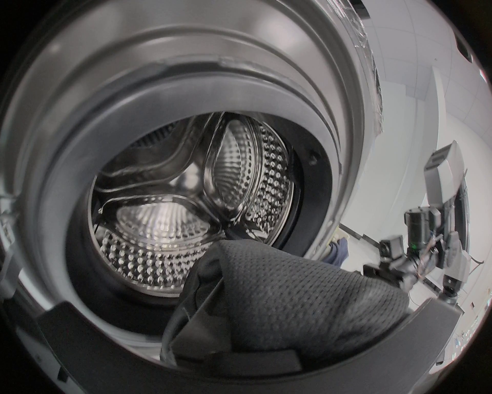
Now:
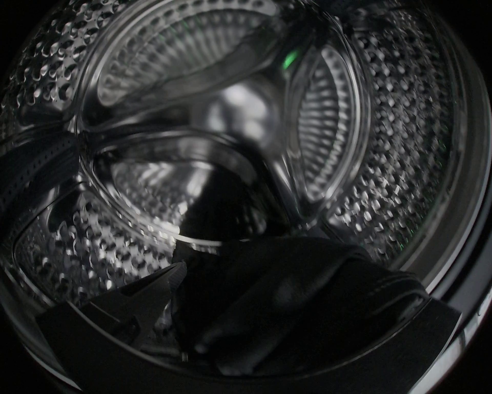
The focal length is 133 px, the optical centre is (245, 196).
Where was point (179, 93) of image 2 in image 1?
[153, 173]
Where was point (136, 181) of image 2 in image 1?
[132, 215]
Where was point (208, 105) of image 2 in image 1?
[168, 178]
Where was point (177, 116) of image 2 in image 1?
[154, 184]
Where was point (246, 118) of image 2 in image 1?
[187, 180]
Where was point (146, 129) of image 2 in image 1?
[137, 190]
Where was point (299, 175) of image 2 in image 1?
[219, 199]
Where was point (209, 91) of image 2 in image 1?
[168, 172]
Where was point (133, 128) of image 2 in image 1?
[129, 189]
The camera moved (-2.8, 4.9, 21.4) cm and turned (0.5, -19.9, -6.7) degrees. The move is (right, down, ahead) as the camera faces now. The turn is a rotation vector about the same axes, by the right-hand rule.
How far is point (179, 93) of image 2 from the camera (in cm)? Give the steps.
In image 1: (153, 173)
Lens distortion: too large to triangulate
Depth ≈ 12.1 cm
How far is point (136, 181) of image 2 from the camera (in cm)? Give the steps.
In image 1: (132, 215)
Lens distortion: too large to triangulate
Depth ≈ 16.6 cm
